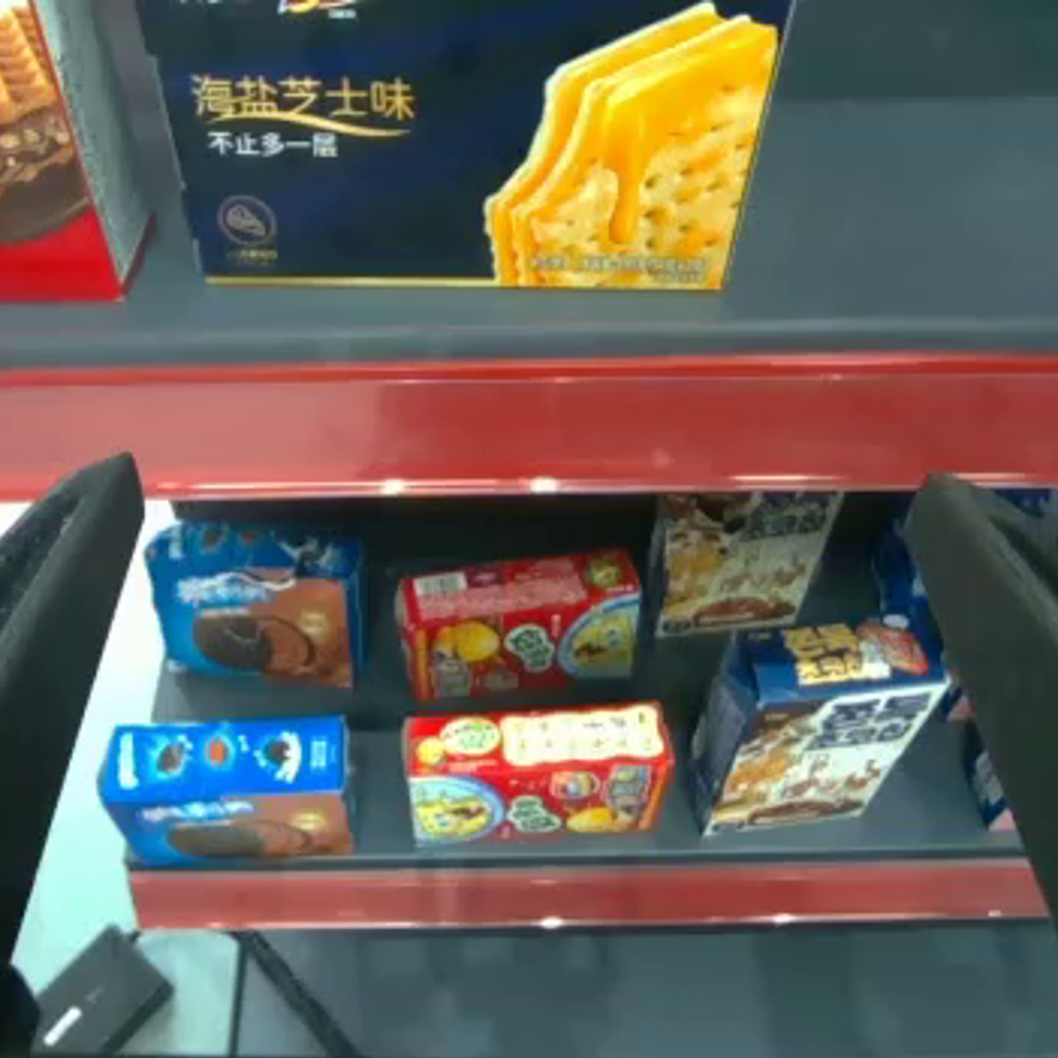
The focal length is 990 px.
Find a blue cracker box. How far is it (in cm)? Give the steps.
Pixel: (221, 794)
Endpoints: (100, 797), (344, 786)
Apparent size = √((344 − 100)² + (797 − 786)²) = 244 px
Real size ≈ 13.2 cm
Depth = focal length × real size / apparent size = 990 × 13.2 / 244 = 53.6 cm
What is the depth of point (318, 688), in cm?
62.5
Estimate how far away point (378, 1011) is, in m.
0.870
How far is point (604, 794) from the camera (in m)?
0.576
